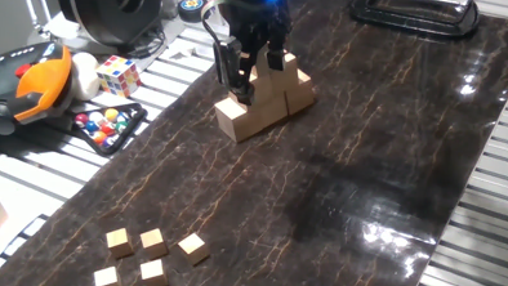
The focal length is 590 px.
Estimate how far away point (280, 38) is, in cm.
82.5
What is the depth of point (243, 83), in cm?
77.5
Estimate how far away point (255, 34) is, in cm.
76.0
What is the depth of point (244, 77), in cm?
77.3
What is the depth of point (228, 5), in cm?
71.8
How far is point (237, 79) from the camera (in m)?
0.760
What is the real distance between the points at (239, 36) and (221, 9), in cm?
3.8
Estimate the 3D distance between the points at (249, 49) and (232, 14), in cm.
5.4
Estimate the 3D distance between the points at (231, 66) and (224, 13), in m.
0.064
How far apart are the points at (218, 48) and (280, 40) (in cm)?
12.2
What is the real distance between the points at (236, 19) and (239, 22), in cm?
0.4
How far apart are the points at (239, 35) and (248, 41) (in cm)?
1.8
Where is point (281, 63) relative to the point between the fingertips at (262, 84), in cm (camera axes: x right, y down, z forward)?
2.6, -3.3, 1.3
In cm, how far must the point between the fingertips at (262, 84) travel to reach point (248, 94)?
5.3
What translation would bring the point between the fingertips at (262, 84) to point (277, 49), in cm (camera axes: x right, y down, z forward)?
2.2, -4.9, -0.2
